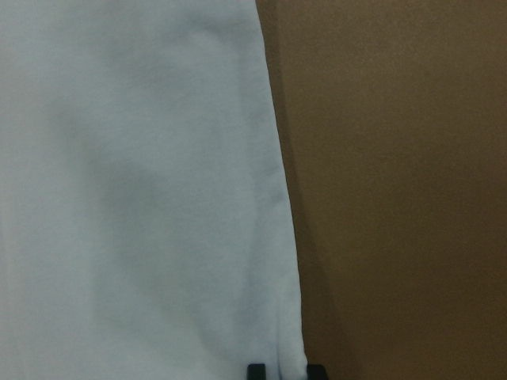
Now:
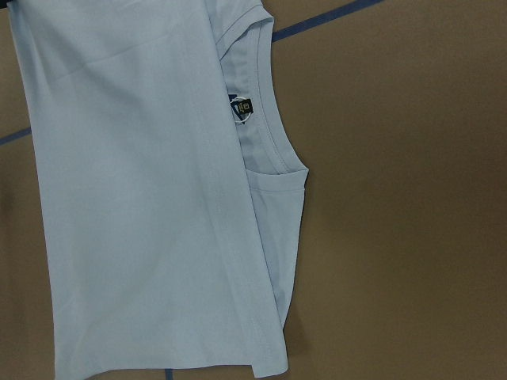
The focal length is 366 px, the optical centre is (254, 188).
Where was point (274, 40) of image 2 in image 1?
out of view
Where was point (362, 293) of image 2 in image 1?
out of view
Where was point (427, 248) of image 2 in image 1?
out of view
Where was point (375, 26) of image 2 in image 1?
out of view
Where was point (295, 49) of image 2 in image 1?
out of view
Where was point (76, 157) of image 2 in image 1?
out of view
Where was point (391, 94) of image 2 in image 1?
[375, 105]
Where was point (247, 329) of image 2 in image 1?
out of view
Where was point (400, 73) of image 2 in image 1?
[396, 65]
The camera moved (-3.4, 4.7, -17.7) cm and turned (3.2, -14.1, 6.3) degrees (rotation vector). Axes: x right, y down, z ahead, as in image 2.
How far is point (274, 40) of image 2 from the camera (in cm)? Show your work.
In image 1: out of view, so can't triangulate
Estimated depth ~ 36.8 cm
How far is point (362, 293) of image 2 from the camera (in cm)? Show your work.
In image 1: out of view, so can't triangulate
Estimated depth ~ 32.1 cm
